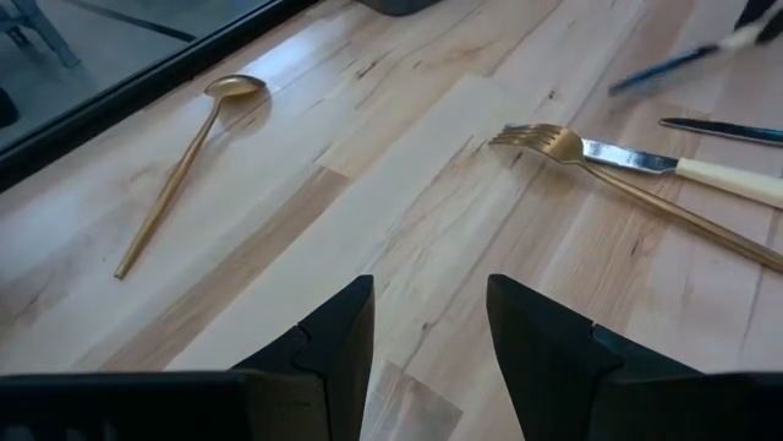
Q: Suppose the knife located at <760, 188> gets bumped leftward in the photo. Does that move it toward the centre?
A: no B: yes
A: B: yes
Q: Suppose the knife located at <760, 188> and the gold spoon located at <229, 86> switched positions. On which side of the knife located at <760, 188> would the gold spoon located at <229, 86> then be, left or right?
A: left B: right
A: B: right
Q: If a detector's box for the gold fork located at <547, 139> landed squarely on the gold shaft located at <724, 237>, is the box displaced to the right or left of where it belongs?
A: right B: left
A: A: right
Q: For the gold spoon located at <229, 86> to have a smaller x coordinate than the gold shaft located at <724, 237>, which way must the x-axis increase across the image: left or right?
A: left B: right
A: B: right
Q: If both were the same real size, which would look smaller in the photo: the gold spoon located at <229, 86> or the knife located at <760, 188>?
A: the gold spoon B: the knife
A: A: the gold spoon
